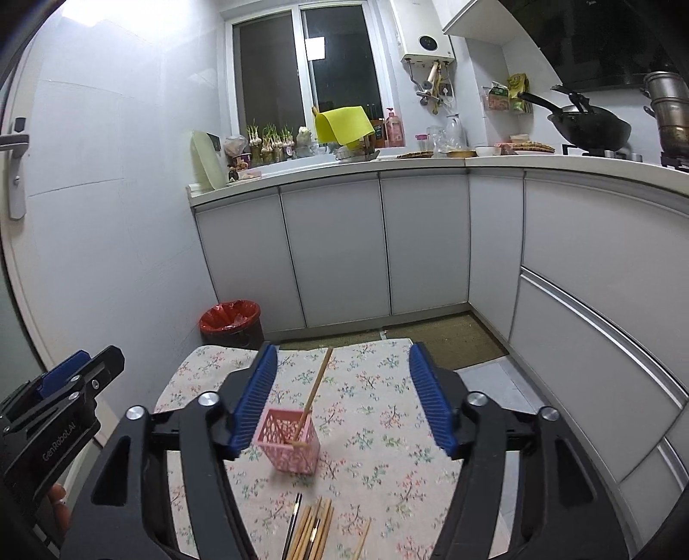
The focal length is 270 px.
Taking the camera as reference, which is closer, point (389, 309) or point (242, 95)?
point (389, 309)

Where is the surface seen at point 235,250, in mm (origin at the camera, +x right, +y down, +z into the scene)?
(-462, -131, 1054)

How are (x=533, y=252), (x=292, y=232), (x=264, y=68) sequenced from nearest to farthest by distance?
(x=533, y=252), (x=292, y=232), (x=264, y=68)

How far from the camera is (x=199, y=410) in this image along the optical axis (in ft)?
0.225

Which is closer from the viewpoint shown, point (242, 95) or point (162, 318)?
point (162, 318)

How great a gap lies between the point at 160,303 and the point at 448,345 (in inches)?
44.07

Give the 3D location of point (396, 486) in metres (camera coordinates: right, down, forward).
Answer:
(0.077, 0.307, 0.307)

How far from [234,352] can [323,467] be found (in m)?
0.401

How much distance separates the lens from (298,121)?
1437 millimetres

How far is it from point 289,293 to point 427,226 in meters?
0.656

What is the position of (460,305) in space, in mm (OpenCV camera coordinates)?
(568, 116, 1224)

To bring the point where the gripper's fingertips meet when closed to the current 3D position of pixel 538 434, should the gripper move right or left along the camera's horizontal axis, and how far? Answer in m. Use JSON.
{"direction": "right", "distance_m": 0.060}

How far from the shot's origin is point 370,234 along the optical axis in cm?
106.5

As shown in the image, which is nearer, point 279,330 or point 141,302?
point 141,302

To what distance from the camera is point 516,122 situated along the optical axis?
3.497 feet

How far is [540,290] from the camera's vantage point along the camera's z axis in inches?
25.86

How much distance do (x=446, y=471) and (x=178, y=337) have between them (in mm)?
875

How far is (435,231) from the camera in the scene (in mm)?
1073

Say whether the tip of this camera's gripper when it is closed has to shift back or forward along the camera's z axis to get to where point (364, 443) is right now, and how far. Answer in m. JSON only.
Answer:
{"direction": "forward", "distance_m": 0.267}

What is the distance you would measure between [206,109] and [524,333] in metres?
1.799

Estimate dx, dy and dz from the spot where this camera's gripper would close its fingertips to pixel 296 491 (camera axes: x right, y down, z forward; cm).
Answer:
(-7.7, 29.1, 18.5)

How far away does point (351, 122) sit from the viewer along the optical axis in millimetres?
1119

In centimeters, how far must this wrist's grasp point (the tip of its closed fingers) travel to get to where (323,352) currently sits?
54.6

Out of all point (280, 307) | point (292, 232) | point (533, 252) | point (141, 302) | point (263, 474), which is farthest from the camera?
point (280, 307)

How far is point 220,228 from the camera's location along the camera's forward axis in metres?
1.014

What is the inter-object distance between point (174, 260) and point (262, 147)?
0.944m

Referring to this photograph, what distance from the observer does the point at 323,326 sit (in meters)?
1.212
